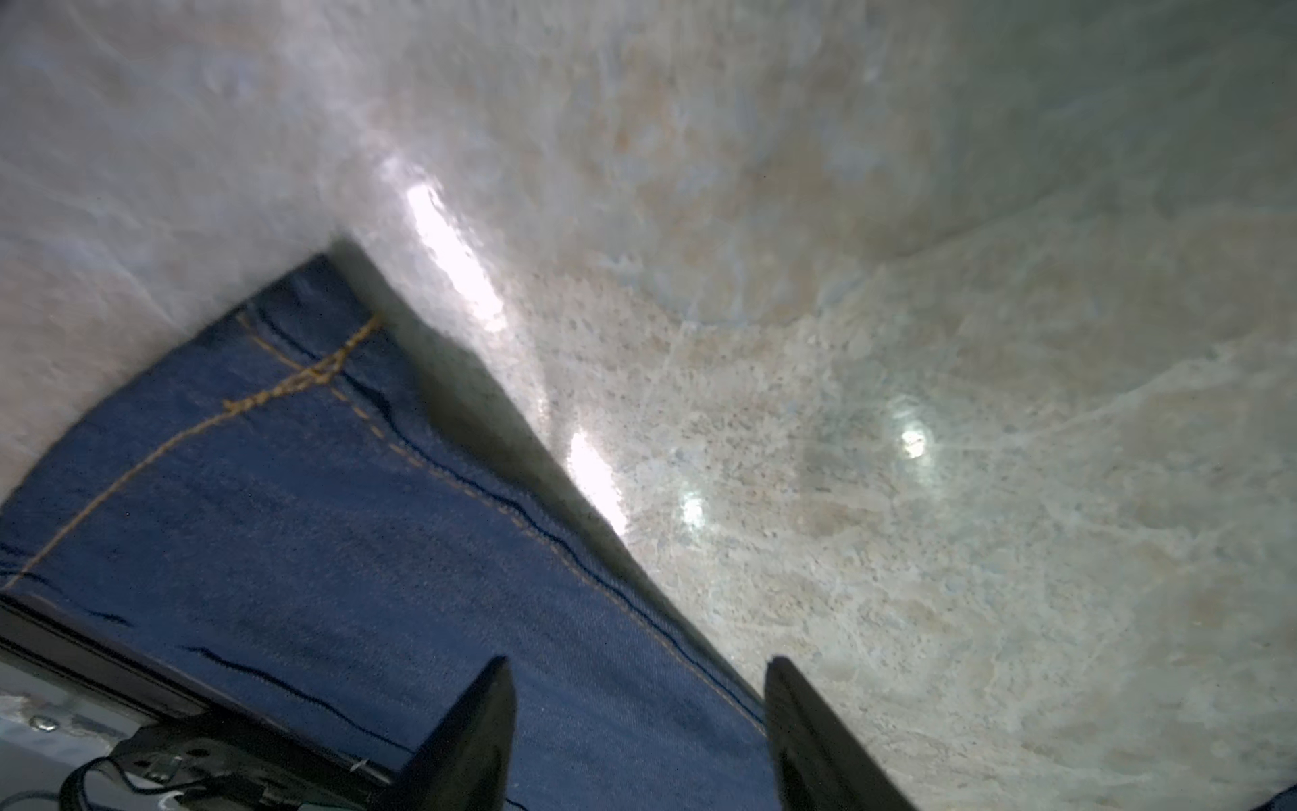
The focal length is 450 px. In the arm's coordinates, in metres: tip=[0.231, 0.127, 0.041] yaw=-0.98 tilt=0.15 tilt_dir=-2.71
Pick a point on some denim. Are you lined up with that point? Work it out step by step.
Denim: at (259, 525)
Going straight down, the gripper lands at: (643, 539)
Error right in the image ≈ -0.102 m
Error up in the image ≈ 0.004 m
Image right, in the arm's axes = (cos(yaw), sin(yaw)) = (cos(-0.98), sin(-0.98)) = (0.557, -0.830)
Image up, in the arm's axes = (-sin(yaw), cos(yaw)) = (0.830, 0.557)
Move = error right × image right + error up × image up = -0.102 × (0.557, -0.830) + 0.004 × (0.830, 0.557) = (-0.053, 0.087) m
New position = tip + move = (0.231, 0.127) + (-0.053, 0.087) = (0.178, 0.214) m
Distance to move = √((-0.053)² + 0.087²) = 0.102 m
Lined up (within 0.02 m)? 0.102 ≥ 0.02, so no
